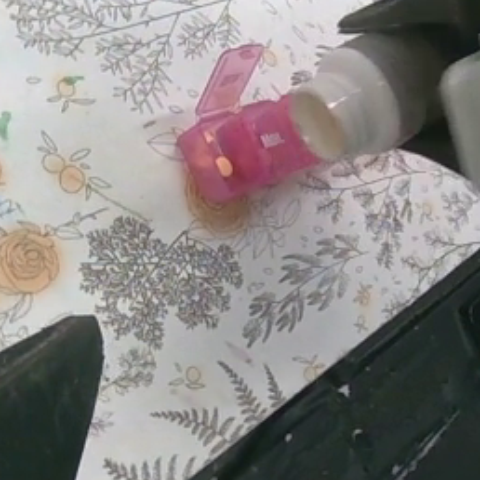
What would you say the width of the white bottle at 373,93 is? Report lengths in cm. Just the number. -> 4.7
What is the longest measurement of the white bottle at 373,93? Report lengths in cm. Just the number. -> 6.9
